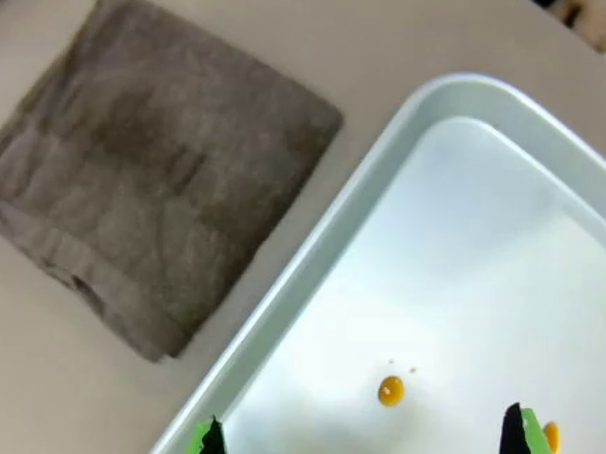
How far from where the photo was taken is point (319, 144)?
0.261m

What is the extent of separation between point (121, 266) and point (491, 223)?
0.626 feet

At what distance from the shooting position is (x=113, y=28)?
264 millimetres

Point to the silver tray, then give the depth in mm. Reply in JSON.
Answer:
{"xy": [382, 194], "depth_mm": 260}

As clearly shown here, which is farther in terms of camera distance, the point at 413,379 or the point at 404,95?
the point at 404,95

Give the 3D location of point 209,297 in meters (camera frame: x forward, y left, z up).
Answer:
(0.234, 0.044, -0.033)

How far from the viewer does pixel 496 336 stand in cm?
24.7

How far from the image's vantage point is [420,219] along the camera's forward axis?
0.260 metres

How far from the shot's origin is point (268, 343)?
0.233 m

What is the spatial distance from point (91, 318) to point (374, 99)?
0.191 metres

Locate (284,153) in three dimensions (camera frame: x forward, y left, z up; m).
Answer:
(0.256, 0.009, 0.037)

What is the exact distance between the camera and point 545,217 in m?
0.265

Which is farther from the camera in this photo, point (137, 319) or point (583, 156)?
point (583, 156)

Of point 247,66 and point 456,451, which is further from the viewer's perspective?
point 247,66

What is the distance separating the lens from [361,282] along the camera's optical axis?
24.9 cm

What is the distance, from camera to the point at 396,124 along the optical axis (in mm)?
246

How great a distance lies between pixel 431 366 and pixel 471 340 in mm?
26

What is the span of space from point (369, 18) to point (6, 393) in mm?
297
